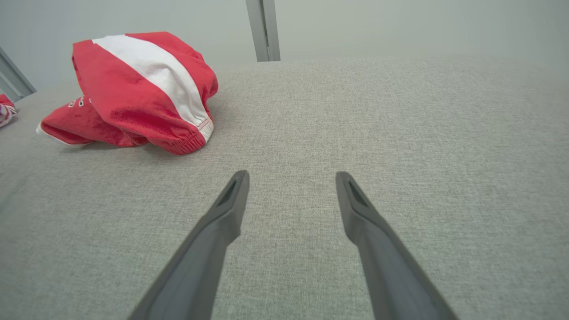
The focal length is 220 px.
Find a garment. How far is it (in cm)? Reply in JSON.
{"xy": [147, 79], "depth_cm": 18.7}
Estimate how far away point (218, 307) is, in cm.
12.8
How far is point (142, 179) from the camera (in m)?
0.201
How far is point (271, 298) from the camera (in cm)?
12.8
